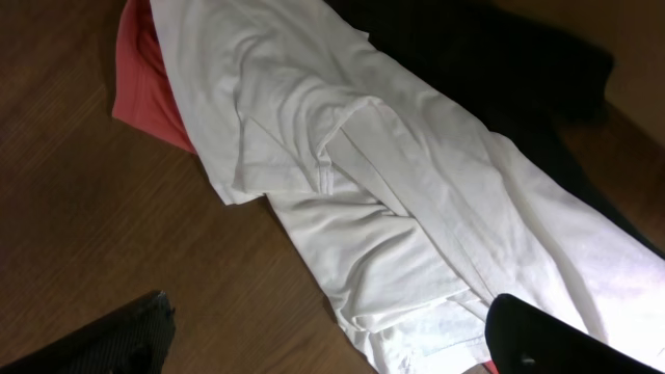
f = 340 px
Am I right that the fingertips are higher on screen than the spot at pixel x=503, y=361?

yes

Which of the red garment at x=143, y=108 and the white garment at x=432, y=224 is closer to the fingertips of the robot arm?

the white garment

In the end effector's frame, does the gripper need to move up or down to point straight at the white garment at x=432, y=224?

down

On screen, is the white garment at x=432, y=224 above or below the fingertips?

above

